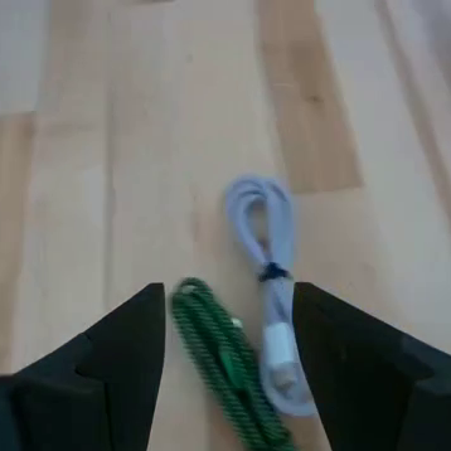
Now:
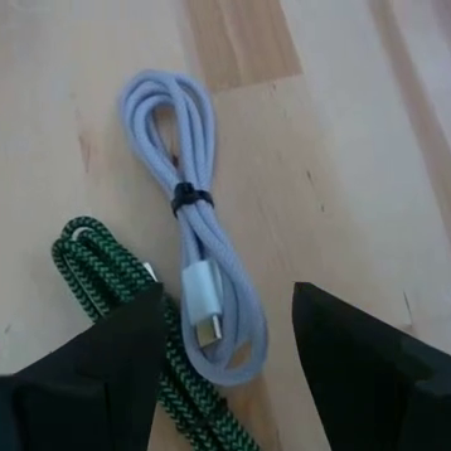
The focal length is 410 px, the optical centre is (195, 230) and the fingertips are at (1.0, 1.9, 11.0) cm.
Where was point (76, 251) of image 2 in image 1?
[187, 302]
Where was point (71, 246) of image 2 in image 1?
[183, 298]
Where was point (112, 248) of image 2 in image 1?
[213, 304]
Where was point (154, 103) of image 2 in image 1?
[251, 200]
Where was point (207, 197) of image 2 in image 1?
[287, 274]
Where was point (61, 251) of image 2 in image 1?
[175, 301]
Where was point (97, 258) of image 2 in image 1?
[202, 310]
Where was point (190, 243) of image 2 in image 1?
[271, 307]
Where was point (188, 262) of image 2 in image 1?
[269, 321]
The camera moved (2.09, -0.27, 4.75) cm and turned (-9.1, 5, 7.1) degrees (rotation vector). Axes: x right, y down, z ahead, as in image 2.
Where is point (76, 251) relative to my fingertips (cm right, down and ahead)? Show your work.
Same point in image 1: (187, 302)
Lens distortion: small
Corrected for the turn = (187, 302) rotated by (9.1, -5, -7.1) degrees = (156, 239)
Disparity in x = 156 - 76 = 80 px
Pixels from centre = 156 - 195 = -39 px
Depth = (focal length · move right - pixels from centre · move ahead) / disparity = (410 · 2.09 - (-39) · 4.75) / 80 = (856.9 - (-185.25)) / 80 = 1042.15 / 80 = 13.0 cm
Right of the camera = (x - centre x) · depth / focal length = (76 - 195) · 13.0 / 410 = -3.8 cm
Down from the camera = (y - centre y) · depth / focal length = (251 - 230) · 13.0 / 410 = 0.7 cm
From the fingertips = (right, down, depth) - fingertips = (-3.8, 0.7, 13.0) - (1.0, 1.9, 11.0) = (-4.8, -1.2, 2.0) cm
Between the fingers? no
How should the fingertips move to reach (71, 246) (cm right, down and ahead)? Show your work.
Same point in image 1: (183, 298)
Lens distortion: small
Corrected for the turn = (183, 298) rotated by (9.1, -5, -7.1) degrees = (152, 236)
Disparity in x = 152 - 71 = 81 px
Pixels from centre = 152 - 195 = -43 px
Depth = (focal length · move right - pixels from centre · move ahead) / disparity = (410 · 2.09 - (-43) · 4.75) / 81 = (856.9 - (-204.25)) / 81 = 1061.15 / 81 = 13.1 cm
Right of the camera = (x - centre x) · depth / focal length = (71 - 195) · 13.1 / 410 = -4.0 cm
Down from the camera = (y - centre y) · depth / focal length = (246 - 230) · 13.1 / 410 = 0.5 cm
From the fingertips = (right, down, depth) - fingertips = (-4.0, 0.5, 13.1) - (1.0, 1.9, 11.0) = (-5.0, -1.4, 2.1) cm
Between the fingers? no
